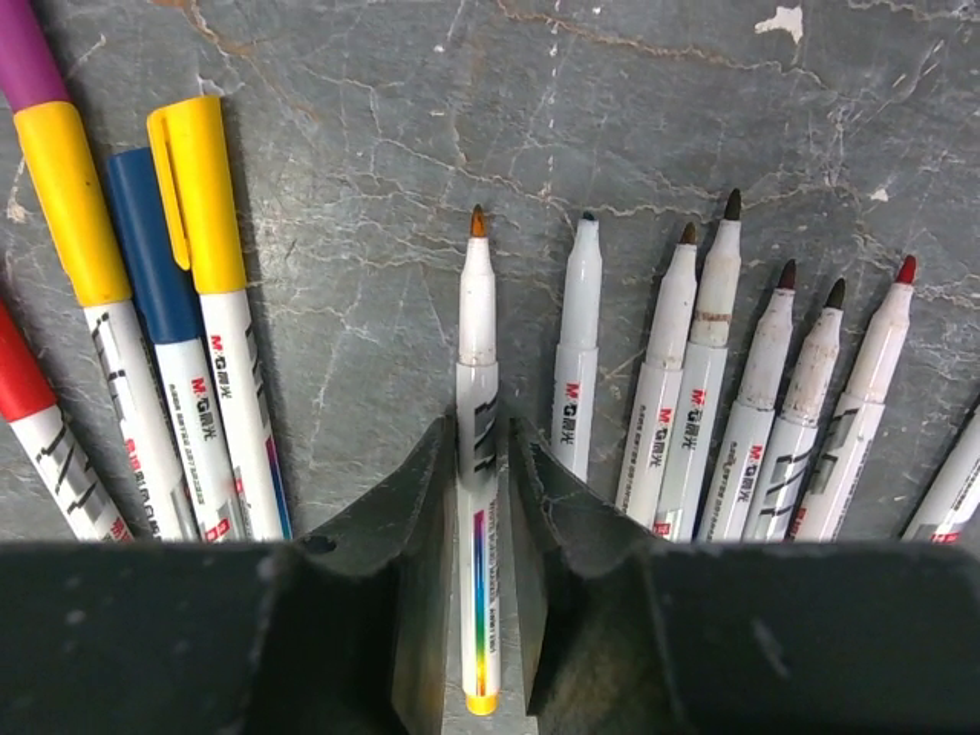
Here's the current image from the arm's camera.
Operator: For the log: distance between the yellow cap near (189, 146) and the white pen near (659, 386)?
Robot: 11.5 cm
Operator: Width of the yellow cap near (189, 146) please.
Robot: 1.4 cm
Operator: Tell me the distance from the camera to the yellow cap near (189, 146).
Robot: 12.2 cm
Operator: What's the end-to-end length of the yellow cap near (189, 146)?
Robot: 3.9 cm
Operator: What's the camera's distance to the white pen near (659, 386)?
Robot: 14.1 cm
